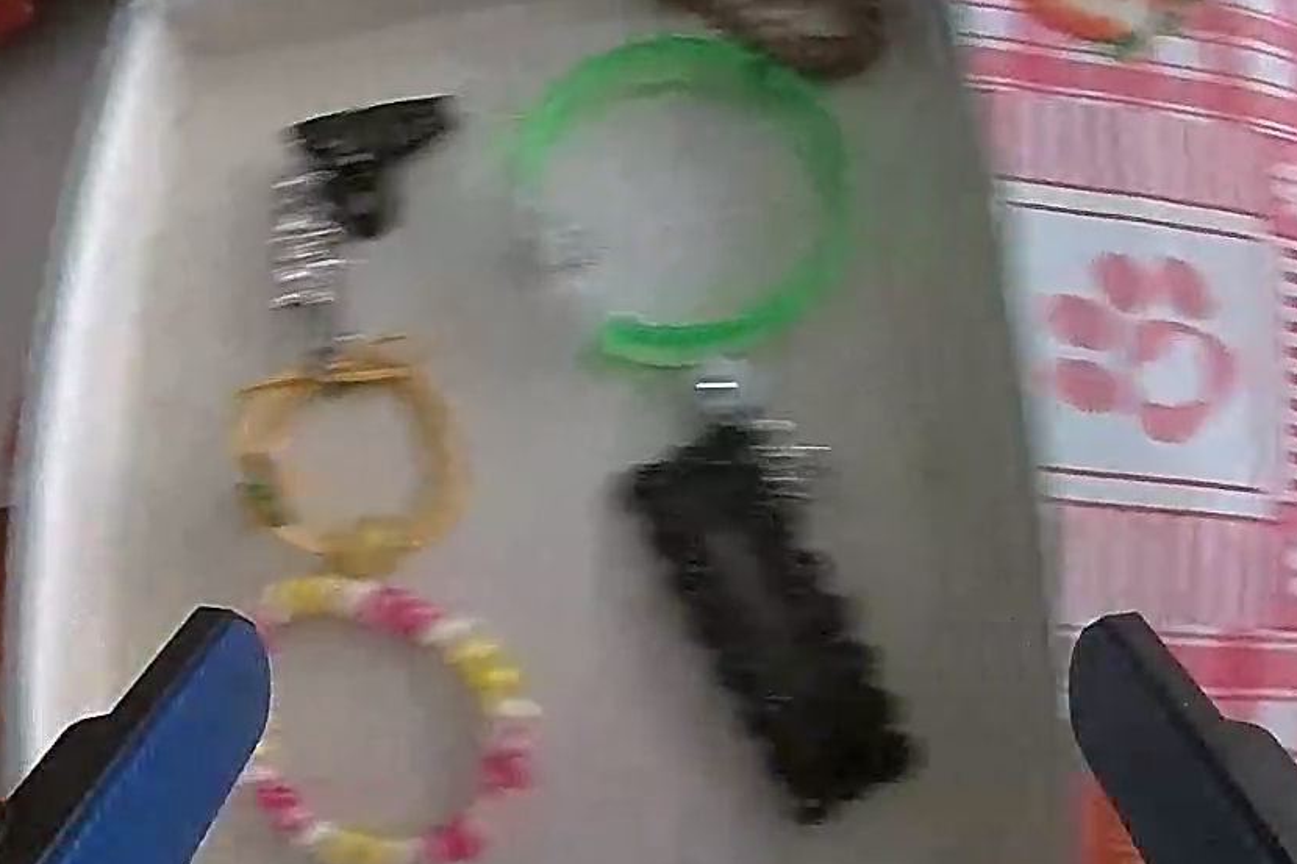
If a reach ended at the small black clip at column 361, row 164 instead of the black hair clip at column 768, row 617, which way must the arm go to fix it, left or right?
right
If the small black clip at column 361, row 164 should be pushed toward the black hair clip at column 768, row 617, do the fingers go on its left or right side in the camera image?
left
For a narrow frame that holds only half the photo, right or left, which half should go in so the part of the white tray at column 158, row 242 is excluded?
right
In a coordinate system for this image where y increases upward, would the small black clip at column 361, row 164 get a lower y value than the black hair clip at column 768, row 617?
no
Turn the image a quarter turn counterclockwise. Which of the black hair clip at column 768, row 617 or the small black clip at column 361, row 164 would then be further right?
the black hair clip
